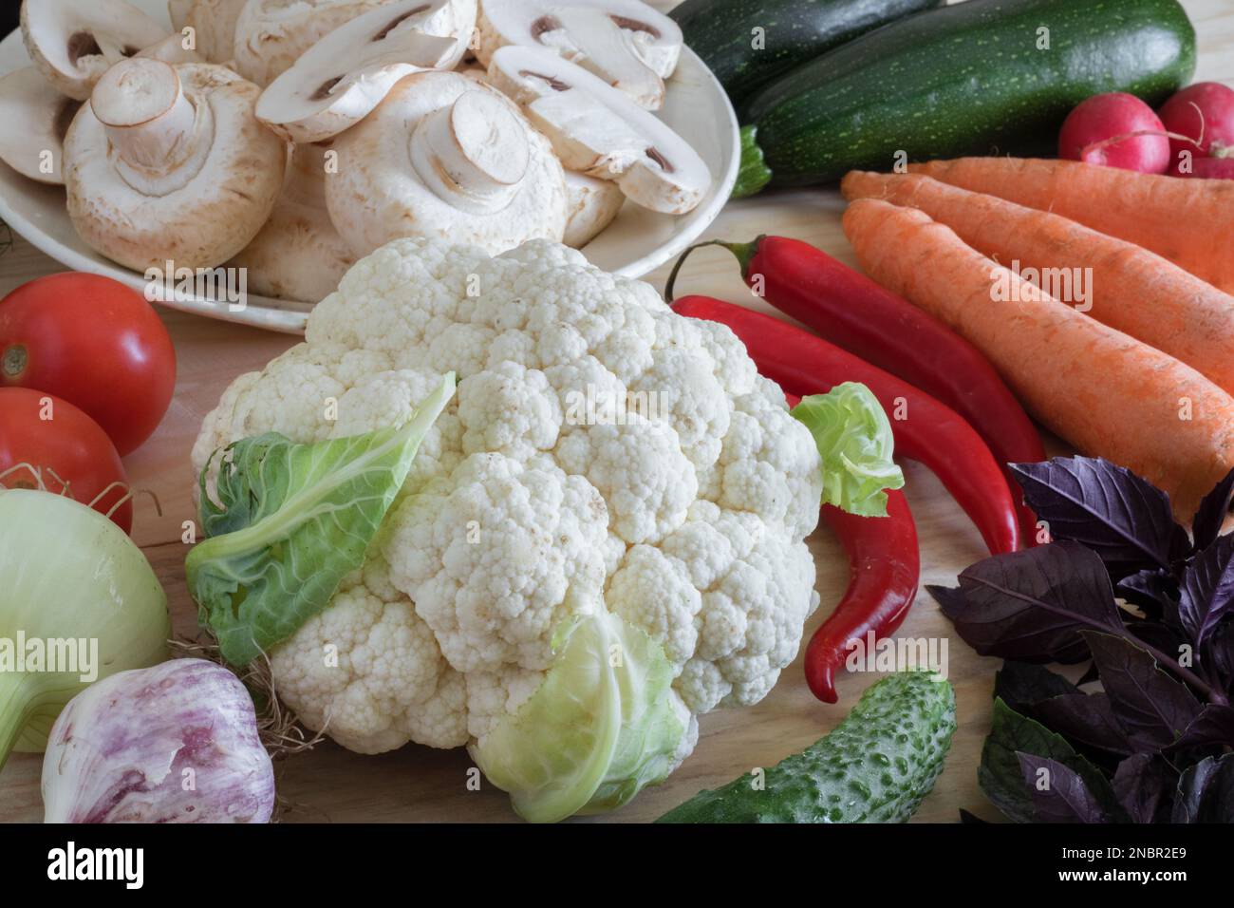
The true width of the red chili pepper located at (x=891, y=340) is 2 cm.
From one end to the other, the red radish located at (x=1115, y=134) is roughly 4 cm.
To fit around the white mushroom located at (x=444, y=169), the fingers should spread 7 cm.
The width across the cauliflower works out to 14 cm.
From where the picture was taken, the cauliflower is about 45 cm away.
